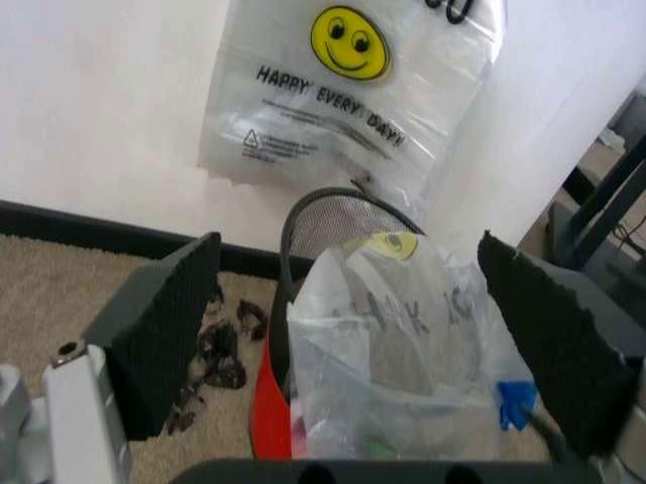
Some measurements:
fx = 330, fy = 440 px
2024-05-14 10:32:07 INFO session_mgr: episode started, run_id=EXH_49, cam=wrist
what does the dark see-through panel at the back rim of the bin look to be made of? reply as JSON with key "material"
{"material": "mesh"}
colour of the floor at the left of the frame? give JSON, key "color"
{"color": "tan"}
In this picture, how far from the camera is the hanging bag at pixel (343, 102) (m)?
Around 0.452m
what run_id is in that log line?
EXH_49
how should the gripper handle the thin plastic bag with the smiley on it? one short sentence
Pinch a gathered fold gently and lift slowly so the thin plastic doesn't tear.
